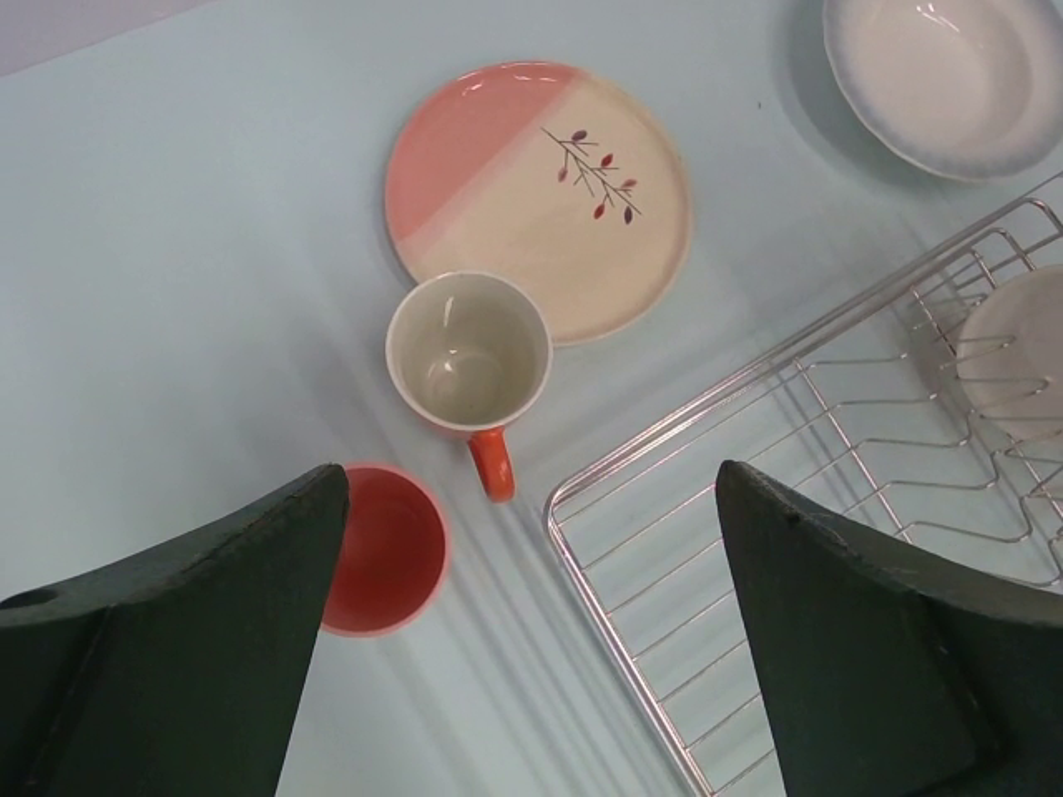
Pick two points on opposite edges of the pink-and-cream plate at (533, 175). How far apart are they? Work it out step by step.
Real size ~ 21.0 cm
Edge pixels: (403, 132), (684, 259)
Size in the image = sqrt((684 - 403)**2 + (259 - 132)**2) = 308 px
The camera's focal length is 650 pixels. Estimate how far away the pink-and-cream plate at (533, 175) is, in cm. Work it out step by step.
Distance from the camera = focal length * real size / size in the image = 650 * 21.0 / 308 = 44.3 cm
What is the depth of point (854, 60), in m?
0.48
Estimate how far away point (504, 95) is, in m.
0.45
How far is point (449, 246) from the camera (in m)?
0.43
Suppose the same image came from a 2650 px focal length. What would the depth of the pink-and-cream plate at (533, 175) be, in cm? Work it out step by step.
Distance from the camera = focal length * real size / size in the image = 2650 * 21.0 / 308 = 180.7 cm
